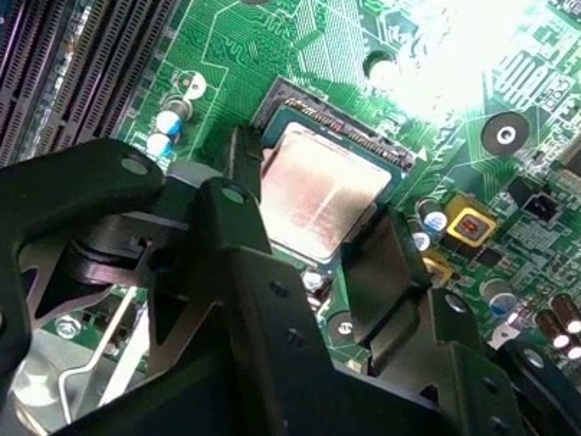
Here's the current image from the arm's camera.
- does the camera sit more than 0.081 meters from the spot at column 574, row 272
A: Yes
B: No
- A: Yes
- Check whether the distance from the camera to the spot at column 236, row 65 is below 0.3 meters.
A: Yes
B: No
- A: Yes
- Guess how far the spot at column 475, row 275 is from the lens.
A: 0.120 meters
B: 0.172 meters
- B: 0.172 meters
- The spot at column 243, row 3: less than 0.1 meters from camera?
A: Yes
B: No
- B: No
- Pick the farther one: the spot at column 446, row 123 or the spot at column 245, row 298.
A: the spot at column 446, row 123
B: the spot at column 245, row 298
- A: the spot at column 446, row 123
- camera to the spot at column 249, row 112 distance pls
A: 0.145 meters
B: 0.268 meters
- A: 0.145 meters
